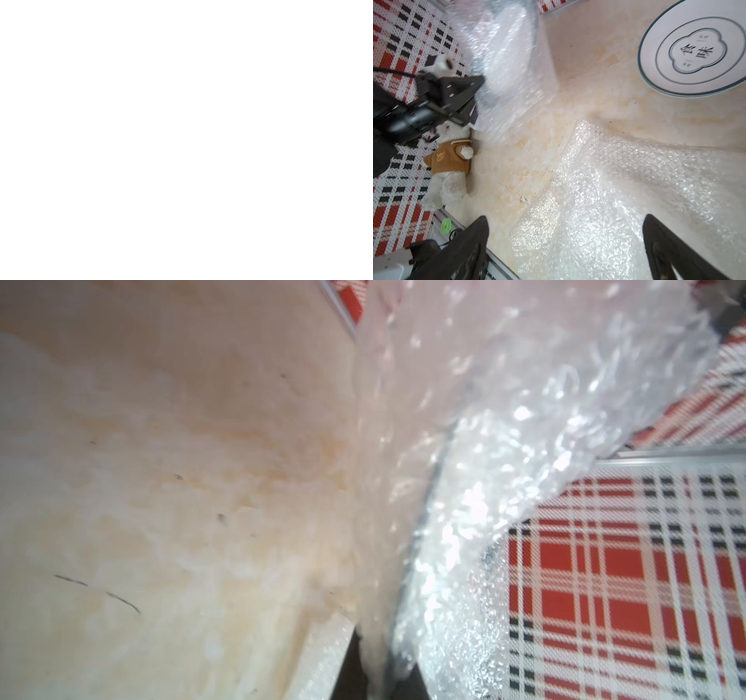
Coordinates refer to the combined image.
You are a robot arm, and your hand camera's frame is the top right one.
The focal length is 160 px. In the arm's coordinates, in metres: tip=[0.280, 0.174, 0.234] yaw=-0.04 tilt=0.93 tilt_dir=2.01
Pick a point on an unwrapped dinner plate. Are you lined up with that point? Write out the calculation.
Unwrapped dinner plate: at (710, 48)
Going straight down, the gripper lands at: (629, 207)
Offset right in the picture ≈ 0.160 m
Offset up in the picture ≈ 0.237 m
Picture right, in the arm's axes = (cos(yaw), sin(yaw)) = (cos(-0.04), sin(-0.04)) = (0.999, -0.040)
Picture up, in the arm's axes = (-sin(yaw), cos(yaw)) = (0.040, 0.999)
Move = offset right × picture right + offset up × picture up = 0.160 × (0.999, -0.040) + 0.237 × (0.040, 0.999) = (0.169, 0.230) m
New position = tip + move = (0.280, 0.174) + (0.169, 0.230) = (0.449, 0.404) m
Length of the move = √(0.169² + 0.230²) = 0.285 m
Lined up (within 0.02 m)? 0.285 ≥ 0.02, so no
